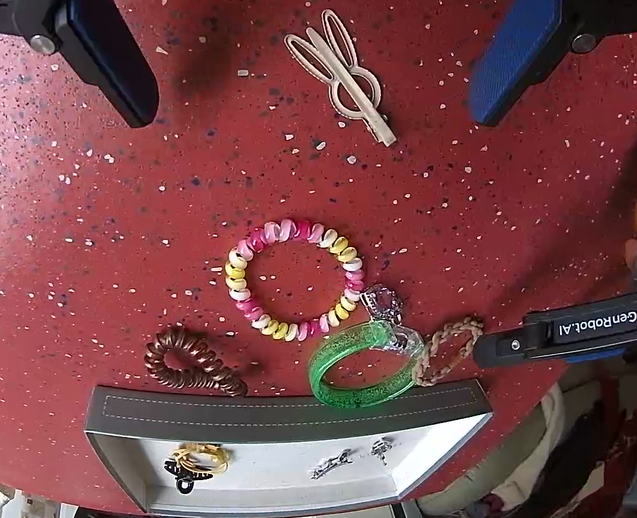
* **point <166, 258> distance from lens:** 6.2 in
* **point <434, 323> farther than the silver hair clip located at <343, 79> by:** 3.8 in
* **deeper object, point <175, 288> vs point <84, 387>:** Point <84, 387>
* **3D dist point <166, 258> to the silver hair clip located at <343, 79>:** 4.2 in
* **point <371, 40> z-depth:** 4.6 in
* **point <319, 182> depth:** 5.9 in
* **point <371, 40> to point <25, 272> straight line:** 7.7 in
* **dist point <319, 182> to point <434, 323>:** 4.9 in
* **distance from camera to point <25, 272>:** 5.8 in
